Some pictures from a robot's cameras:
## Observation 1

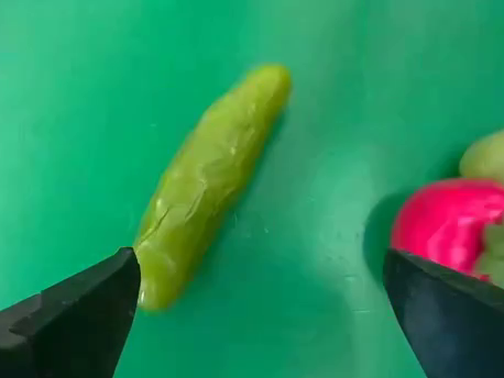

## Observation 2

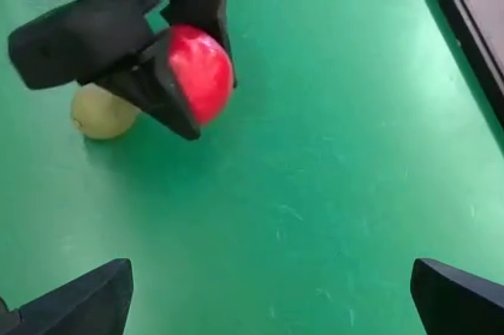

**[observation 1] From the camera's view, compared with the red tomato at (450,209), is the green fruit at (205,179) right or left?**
left

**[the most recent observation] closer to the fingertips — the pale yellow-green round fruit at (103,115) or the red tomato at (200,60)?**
red tomato

